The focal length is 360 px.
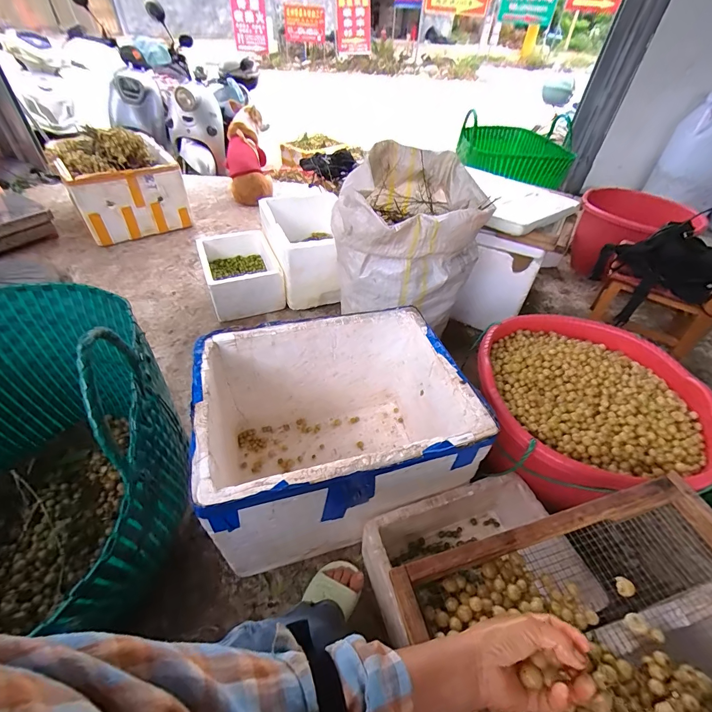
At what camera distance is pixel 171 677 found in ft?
0.75

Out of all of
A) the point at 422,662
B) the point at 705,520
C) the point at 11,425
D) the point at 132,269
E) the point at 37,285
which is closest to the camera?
the point at 422,662

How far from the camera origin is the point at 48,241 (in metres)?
1.53

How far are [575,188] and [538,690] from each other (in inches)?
101.12

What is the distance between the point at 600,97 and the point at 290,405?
231.2 centimetres

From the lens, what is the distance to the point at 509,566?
18.53 inches

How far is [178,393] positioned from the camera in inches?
40.89

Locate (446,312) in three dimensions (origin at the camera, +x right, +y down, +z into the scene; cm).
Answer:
(26.7, -12.7, 104.7)

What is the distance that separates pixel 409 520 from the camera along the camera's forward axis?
2.264 ft

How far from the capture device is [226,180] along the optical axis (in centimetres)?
214.2

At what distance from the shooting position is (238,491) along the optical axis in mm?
505

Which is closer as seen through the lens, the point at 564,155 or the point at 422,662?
the point at 422,662

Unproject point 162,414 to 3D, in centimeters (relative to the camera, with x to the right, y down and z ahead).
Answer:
(-34.9, 10.6, 64.2)

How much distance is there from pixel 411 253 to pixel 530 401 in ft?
1.43

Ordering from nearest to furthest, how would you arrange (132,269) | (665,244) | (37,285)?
(37,285) → (665,244) → (132,269)

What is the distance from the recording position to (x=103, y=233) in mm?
1611

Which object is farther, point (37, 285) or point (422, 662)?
point (37, 285)

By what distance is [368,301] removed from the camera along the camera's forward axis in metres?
1.01

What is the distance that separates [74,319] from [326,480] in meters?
0.67

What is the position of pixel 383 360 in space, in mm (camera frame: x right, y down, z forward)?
(69, 10, 896)

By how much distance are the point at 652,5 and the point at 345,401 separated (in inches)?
90.08

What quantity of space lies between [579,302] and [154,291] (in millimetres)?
1696
